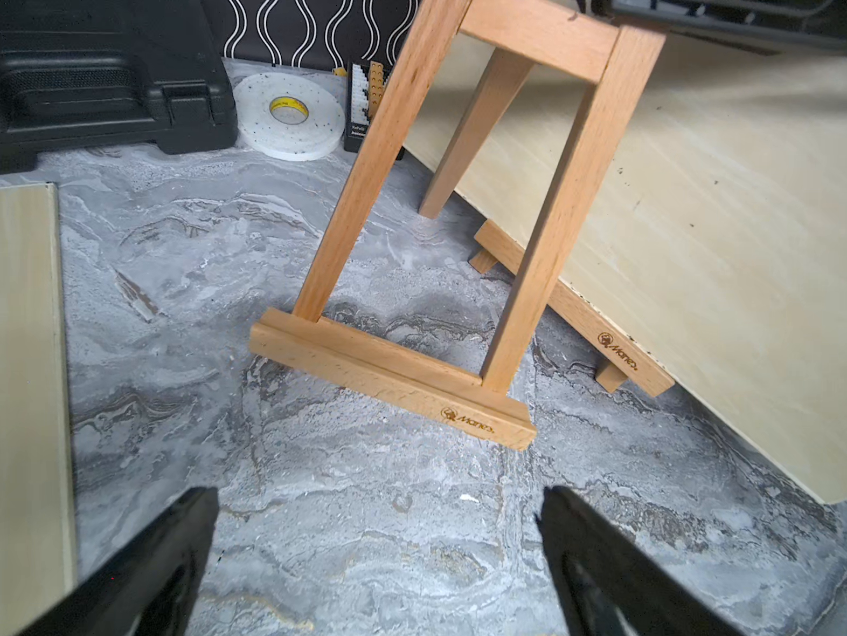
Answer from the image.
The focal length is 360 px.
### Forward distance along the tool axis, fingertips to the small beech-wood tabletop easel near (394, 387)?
About 5 in

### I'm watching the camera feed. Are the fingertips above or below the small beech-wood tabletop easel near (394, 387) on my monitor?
Below

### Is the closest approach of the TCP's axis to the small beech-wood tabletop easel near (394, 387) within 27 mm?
No

